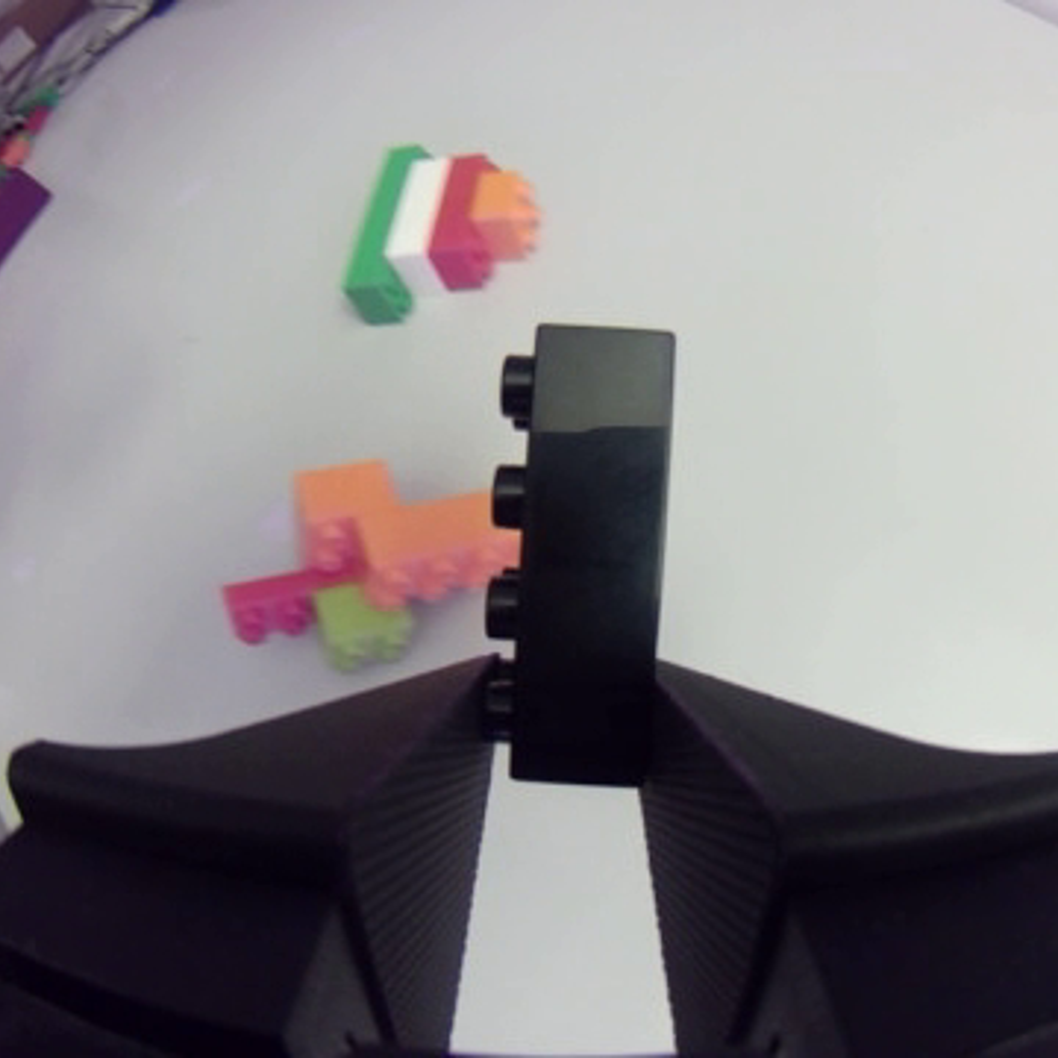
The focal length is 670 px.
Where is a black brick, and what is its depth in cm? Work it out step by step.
Position in the image: (586, 545)
Opposite edges: (521, 552), (662, 560)
Size in pixels = sqrt((662 - 521)^2 + (560 - 552)^2) = 141 px
Actual size ≈ 2.2 cm
Depth = focal length * actual size / size in pixels = 670 * 2.2 / 141 = 10.5 cm
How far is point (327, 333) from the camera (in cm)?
30.9
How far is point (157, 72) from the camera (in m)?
0.513
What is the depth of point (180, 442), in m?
0.307
